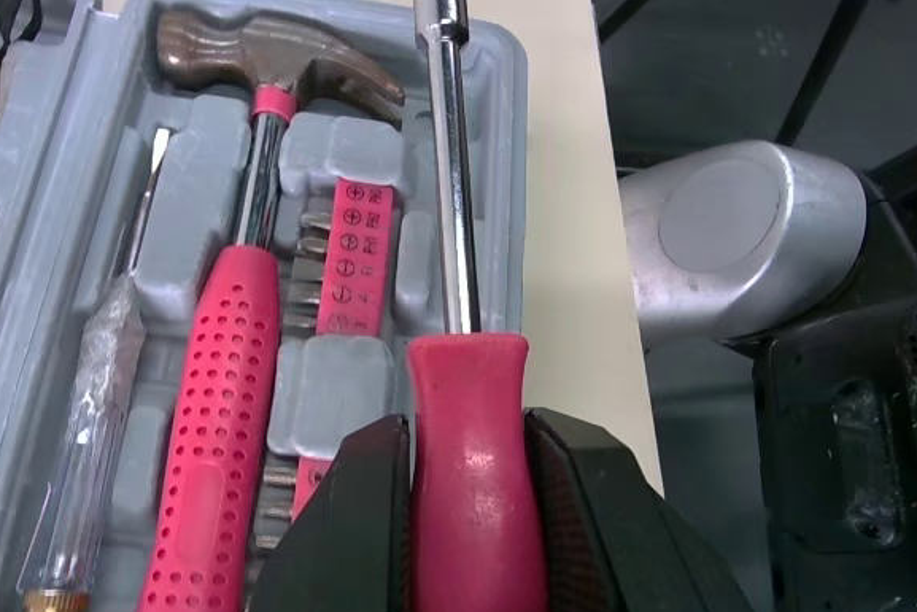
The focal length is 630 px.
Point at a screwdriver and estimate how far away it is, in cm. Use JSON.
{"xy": [58, 577], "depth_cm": 13.4}
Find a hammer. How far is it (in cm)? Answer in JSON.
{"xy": [290, 61], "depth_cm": 18.4}
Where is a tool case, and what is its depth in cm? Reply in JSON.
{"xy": [58, 180], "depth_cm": 16.2}
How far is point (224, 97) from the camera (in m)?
0.18
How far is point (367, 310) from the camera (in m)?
0.16
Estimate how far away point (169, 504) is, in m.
0.14
